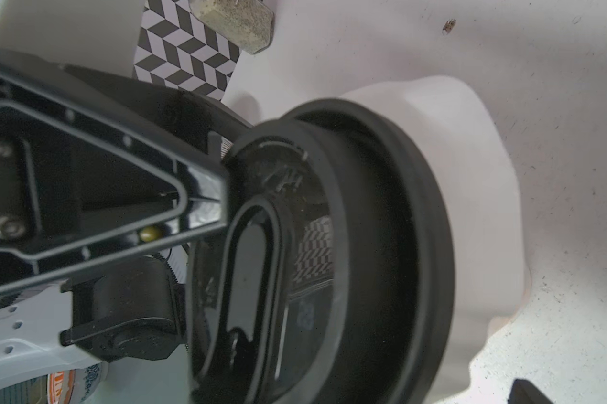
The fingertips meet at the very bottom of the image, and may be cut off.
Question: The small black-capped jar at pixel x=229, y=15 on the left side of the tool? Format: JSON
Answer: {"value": true}

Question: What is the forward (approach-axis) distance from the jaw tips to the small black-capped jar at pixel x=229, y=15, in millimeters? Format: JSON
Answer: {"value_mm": 367}

